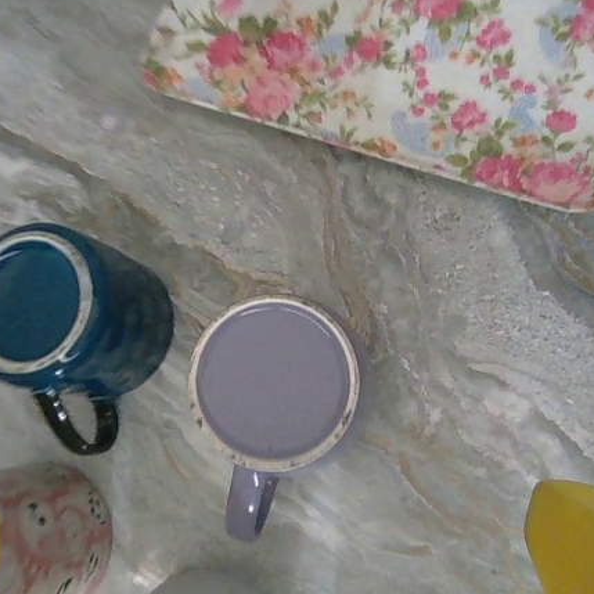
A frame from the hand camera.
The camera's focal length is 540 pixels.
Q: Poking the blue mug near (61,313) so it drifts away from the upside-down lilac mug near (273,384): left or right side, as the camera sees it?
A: Right.
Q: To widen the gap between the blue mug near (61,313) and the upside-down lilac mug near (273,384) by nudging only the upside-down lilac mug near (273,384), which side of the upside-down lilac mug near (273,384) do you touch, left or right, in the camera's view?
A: Left.
